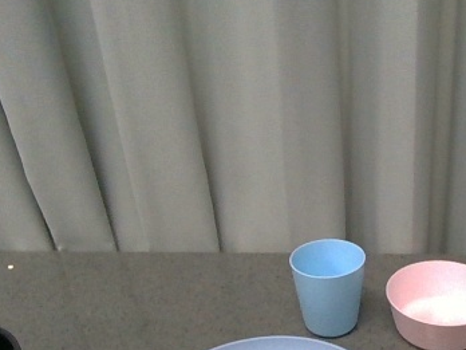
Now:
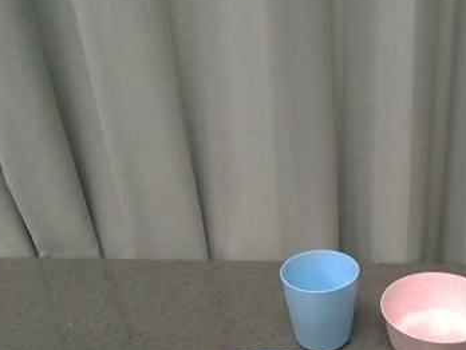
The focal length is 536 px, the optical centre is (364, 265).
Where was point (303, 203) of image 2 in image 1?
[311, 196]
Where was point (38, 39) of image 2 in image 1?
[57, 41]
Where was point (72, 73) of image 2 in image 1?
[90, 72]
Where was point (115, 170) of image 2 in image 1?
[131, 166]
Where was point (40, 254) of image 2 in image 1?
[58, 247]
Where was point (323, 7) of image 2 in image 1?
[329, 6]
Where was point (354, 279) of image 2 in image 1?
[360, 266]
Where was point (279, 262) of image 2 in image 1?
[288, 252]
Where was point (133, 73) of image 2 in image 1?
[147, 71]
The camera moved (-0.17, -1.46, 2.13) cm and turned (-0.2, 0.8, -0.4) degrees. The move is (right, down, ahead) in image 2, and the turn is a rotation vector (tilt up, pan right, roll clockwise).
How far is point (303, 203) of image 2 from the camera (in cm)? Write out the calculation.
Same point in image 1: (311, 196)
Lens distortion: small
Without the rotation = (311, 196) rotated by (0.2, -0.8, 0.4) degrees = (304, 194)
Parallax in y = 194 − 203 = -9 px, too small to triangulate
Estimated depth ≈ 65.5 cm
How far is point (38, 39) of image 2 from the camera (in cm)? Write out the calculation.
Same point in image 1: (57, 41)
Lens distortion: too large to triangulate
Estimated depth ≈ 57.0 cm
